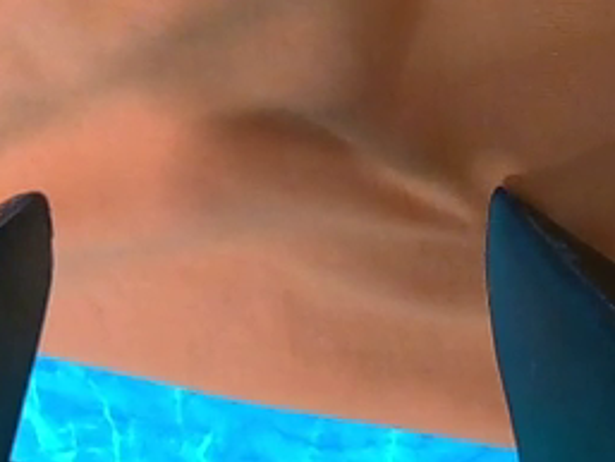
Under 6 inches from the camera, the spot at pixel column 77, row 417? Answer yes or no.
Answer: No.
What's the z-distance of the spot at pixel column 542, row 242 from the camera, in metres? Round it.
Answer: 0.12 metres.
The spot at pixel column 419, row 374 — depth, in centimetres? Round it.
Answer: 18 centimetres.
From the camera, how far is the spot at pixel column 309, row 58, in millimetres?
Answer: 142 millimetres.
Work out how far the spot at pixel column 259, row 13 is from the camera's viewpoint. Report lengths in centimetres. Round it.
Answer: 14 centimetres.
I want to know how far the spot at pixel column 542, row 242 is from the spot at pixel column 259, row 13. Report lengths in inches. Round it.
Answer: 2 inches.
